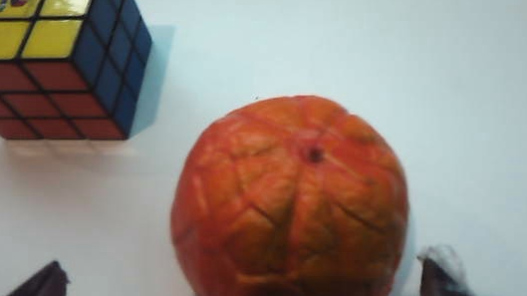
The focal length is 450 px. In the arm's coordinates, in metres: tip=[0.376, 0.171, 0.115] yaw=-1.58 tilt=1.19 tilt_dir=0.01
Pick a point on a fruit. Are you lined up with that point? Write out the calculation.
Fruit: at (288, 219)
Where the gripper would land, going straight down: (251, 281)
Error right in the picture ≈ 0.008 m
Error up in the picture ≈ 0.012 m
Picture right, in the arm's axes = (cos(yaw), sin(yaw)) = (cos(-1.58), sin(-1.58)) = (-0.009, -1.000)
Picture up, in the arm's axes = (-sin(yaw), cos(yaw)) = (1.000, -0.009)
Move = error right × picture right + error up × picture up = 0.008 × (-0.009, -1.000) + 0.012 × (1.000, -0.009) = (0.012, -0.008) m
Target = tip + move = (0.376, 0.171) + (0.012, -0.008) = (0.388, 0.163) m
Length of the move = √(0.012² + (-0.008)²) = 0.014 m
Lined up (within 0.02 m)? 0.014 < 0.02, so yes
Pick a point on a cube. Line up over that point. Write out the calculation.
Cube: at (58, 42)
Where the gripper would land, going straight down: (251, 281)
Error right in the picture ≈ -0.075 m
Error up in the picture ≈ 0.078 m
Picture right, in the arm's axes = (cos(yaw), sin(yaw)) = (cos(-1.58), sin(-1.58)) = (-0.009, -1.000)
Picture up, in the arm's axes = (-sin(yaw), cos(yaw)) = (1.000, -0.009)
Move = error right × picture right + error up × picture up = -0.075 × (-0.009, -1.000) + 0.078 × (1.000, -0.009) = (0.079, 0.074) m
Target = tip + move = (0.376, 0.171) + (0.079, 0.074) = (0.455, 0.245) m
Length of the move = √(0.079² + 0.074²) = 0.108 m
Already lined up (within 0.02 m)? 0.108 ≥ 0.02, so no
